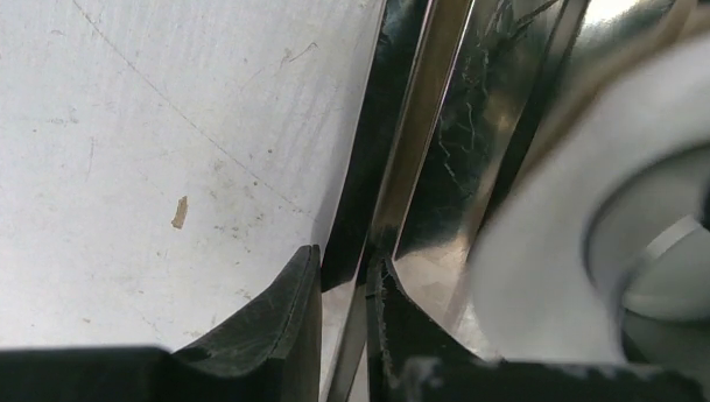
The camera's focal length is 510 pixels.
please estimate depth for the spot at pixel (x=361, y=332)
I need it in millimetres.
169 mm
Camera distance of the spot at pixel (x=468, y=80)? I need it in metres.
0.125 m
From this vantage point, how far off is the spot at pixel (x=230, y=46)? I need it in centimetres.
13.1 cm
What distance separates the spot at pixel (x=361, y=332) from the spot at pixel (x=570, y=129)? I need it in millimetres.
92 mm
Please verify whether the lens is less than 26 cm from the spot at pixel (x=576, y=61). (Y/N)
Y
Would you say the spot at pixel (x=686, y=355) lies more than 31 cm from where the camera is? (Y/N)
N
